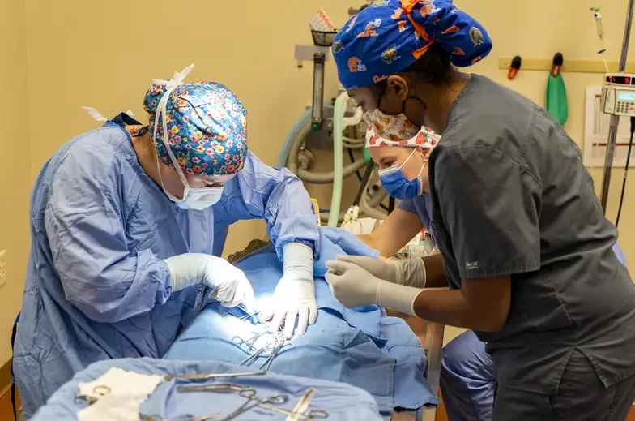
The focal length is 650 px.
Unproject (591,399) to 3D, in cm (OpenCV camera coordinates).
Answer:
(55, 38, 130)

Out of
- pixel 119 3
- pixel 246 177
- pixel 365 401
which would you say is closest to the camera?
pixel 365 401

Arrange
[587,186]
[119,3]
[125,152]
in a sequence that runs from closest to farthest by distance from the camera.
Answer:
[587,186]
[125,152]
[119,3]

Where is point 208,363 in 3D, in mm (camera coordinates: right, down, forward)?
(-204, 284, 1213)

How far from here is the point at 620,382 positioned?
1.32 m

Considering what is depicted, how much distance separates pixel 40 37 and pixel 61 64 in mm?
148

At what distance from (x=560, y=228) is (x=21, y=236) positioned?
2546 millimetres

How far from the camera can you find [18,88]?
2945mm

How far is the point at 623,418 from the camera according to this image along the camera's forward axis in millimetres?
1401

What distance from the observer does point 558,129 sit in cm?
131

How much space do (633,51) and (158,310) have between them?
2.49 meters

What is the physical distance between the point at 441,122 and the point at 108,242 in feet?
2.65

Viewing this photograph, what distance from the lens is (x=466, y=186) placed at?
3.78 feet

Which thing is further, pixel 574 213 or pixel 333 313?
pixel 333 313

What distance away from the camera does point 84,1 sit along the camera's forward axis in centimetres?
300

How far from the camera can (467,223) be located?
1166 mm

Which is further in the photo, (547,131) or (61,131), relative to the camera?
(61,131)

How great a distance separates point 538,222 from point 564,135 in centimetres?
23

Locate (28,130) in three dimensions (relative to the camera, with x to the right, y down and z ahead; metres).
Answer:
(-1.38, -0.38, 3.10)

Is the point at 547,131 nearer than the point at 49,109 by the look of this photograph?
Yes

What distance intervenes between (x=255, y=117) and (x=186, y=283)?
1594 mm

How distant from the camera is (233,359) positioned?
1531mm

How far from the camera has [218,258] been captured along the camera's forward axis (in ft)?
5.80
